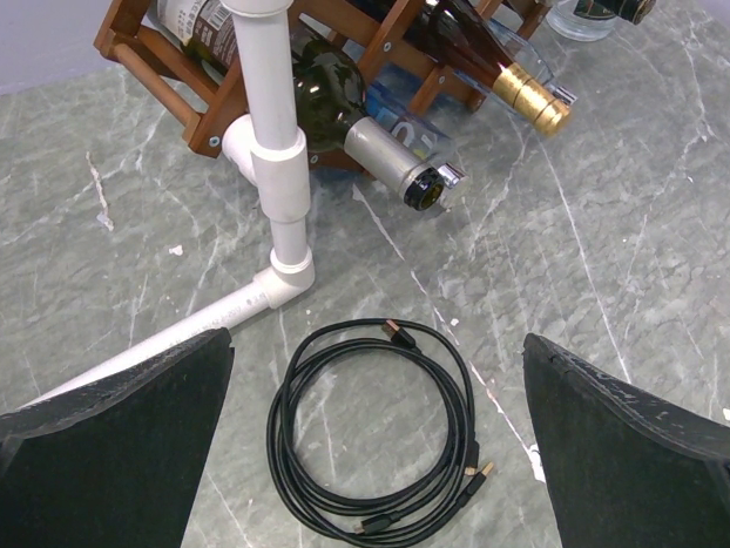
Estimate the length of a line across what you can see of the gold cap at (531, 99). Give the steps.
Physical span ≈ 6.5 cm
Edges: (501, 74), (562, 125)
Apparent span = √((562 - 501)² + (125 - 74)²) = 80 px
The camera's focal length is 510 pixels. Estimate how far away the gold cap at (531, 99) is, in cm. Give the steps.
Depth = focal length × physical span / apparent span = 510 × 6.5 / 80 = 41.4 cm
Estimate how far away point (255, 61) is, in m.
0.247
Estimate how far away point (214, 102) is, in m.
0.314
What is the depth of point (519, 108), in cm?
41.2
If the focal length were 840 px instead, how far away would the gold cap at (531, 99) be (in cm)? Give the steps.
Depth = focal length × physical span / apparent span = 840 × 6.5 / 80 = 68.2 cm
